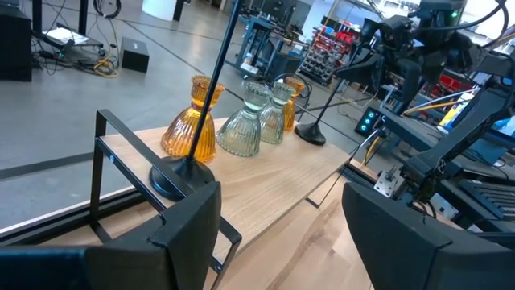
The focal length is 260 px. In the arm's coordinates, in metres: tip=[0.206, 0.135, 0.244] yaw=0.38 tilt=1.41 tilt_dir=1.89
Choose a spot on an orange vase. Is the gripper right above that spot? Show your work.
Orange vase: pixel (178, 137)
Going straight down, the gripper lands: below the image
Error right in the image ≈ -0.077 m
Error up in the image ≈ 0.207 m
Image right, in the arm's axes = (cos(yaw), sin(yaw)) = (cos(0.38), sin(0.38)) = (0.929, 0.371)
Image up, in the arm's axes = (-sin(yaw), cos(yaw)) = (-0.371, 0.929)
Move = error right × image right + error up × image up = -0.077 × (0.929, 0.371) + 0.207 × (-0.371, 0.929) = (-0.148, 0.164) m
New position = tip + move = (0.206, 0.135) + (-0.148, 0.164) = (0.058, 0.299) m
Length of the move = √((-0.148)² + 0.164²) = 0.221 m
Lined up (within 0.02 m)? 0.221 ≥ 0.02, so no
